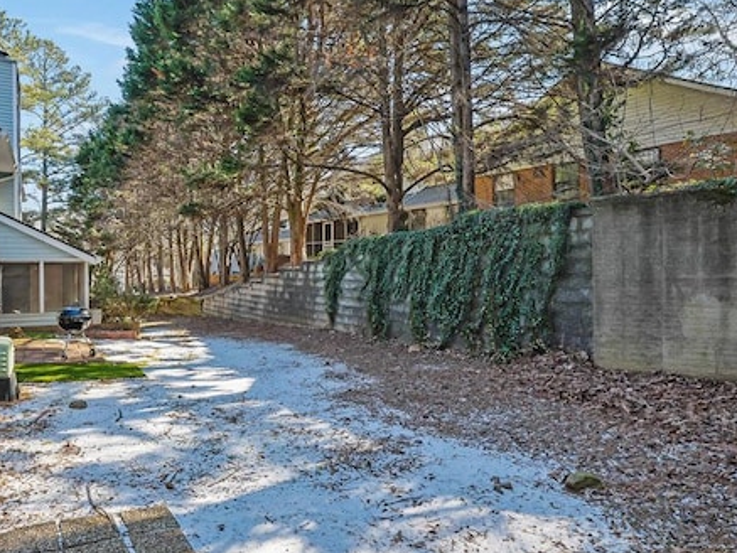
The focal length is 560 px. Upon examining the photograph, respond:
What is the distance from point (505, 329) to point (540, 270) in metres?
0.97

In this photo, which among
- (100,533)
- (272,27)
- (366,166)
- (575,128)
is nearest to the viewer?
(100,533)

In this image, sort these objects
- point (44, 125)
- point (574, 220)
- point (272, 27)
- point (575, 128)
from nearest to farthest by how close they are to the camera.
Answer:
point (574, 220) → point (575, 128) → point (272, 27) → point (44, 125)

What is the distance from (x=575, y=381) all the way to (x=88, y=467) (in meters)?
5.16

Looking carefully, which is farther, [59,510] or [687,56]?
[687,56]

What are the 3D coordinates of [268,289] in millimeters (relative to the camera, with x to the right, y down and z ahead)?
(-2948, 373, 16093)

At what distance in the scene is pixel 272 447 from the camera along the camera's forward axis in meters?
4.64

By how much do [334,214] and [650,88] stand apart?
44.7 feet

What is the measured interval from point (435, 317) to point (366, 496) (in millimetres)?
6116

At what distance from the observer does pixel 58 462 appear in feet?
13.3

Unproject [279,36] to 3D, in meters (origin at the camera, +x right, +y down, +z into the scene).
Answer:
(-2.12, -5.61, 12.88)

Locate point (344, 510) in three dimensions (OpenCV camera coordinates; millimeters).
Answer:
(-154, 1431, 3407)

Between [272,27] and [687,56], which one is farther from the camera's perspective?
[272,27]

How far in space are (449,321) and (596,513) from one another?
582 cm

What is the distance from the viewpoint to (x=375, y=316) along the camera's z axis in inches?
442

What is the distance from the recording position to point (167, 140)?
16554 millimetres

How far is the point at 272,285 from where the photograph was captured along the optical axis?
15920mm

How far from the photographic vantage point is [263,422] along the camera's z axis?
5.47 meters

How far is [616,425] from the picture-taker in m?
5.19

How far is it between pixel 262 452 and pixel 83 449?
4.97 ft

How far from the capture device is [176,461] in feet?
13.9

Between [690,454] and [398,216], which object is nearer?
[690,454]

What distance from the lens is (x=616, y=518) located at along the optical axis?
3.40 metres
